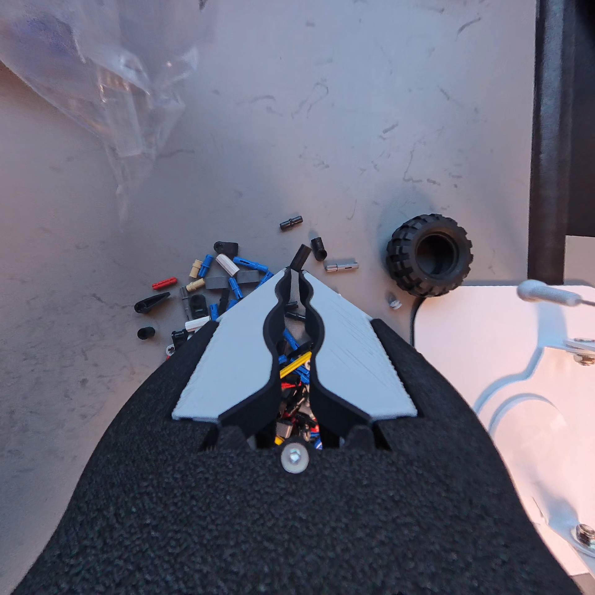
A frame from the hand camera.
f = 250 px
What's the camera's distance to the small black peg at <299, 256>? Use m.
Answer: 0.171 meters
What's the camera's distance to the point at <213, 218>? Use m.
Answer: 0.172 meters
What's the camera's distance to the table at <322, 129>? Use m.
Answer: 0.179 meters
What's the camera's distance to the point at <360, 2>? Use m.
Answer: 0.181 meters
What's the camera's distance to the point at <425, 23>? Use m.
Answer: 0.186 meters
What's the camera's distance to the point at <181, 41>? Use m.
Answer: 0.169 meters
